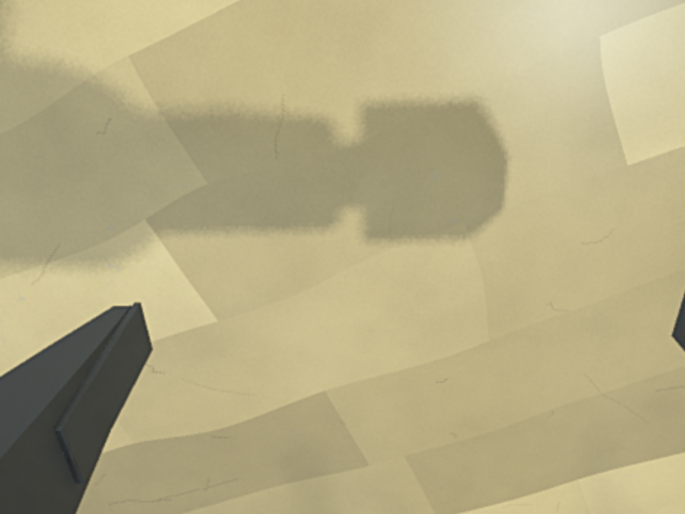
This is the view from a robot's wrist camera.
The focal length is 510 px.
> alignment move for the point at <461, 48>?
1.7 cm right, then 4.5 cm up
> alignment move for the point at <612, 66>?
6.0 cm right, then 4.0 cm up
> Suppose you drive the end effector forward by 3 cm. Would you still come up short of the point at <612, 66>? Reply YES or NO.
YES
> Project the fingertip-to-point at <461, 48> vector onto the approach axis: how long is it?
5.9 cm
